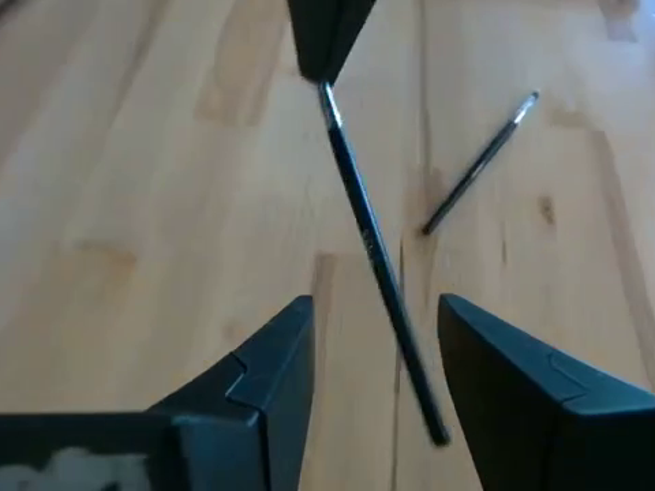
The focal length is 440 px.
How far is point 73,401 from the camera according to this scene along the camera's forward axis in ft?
0.647

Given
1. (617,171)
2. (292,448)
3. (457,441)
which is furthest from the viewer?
(617,171)

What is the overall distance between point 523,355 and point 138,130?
260 mm

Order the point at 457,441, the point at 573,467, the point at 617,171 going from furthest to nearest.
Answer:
the point at 617,171 → the point at 457,441 → the point at 573,467

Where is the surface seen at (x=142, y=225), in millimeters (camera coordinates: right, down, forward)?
(-98, -11, 239)

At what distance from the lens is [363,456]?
0.190 metres

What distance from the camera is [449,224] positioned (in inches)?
9.66

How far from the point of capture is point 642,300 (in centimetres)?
22.7

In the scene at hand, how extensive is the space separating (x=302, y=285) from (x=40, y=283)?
0.129 m

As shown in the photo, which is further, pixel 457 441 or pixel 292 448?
pixel 457 441

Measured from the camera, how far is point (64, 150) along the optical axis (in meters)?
0.260

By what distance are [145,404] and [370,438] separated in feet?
0.327

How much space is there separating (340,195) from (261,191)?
0.146ft

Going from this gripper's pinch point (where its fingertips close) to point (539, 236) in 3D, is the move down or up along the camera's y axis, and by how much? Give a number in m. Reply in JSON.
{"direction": "up", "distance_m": 0.023}

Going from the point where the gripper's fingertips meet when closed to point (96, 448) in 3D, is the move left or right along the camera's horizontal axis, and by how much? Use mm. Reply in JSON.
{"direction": "left", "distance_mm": 32}

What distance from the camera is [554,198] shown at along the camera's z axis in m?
0.256

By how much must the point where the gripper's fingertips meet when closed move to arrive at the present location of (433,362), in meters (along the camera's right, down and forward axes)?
(0.036, 0.037, 0.100)

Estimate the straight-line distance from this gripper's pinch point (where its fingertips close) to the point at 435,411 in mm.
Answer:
112

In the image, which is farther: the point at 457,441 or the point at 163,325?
the point at 163,325

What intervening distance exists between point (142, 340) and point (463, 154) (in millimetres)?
205

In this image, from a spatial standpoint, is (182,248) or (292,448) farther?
(182,248)

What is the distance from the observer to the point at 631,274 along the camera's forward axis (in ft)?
0.767

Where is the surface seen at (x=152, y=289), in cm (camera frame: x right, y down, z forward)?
(-8.6, 2.2, 22.2)

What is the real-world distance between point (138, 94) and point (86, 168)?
0.201 feet

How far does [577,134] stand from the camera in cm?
28.0

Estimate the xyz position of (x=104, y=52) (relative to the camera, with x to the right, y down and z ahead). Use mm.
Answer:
(-149, -129, 300)

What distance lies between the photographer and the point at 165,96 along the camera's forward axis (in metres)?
0.283
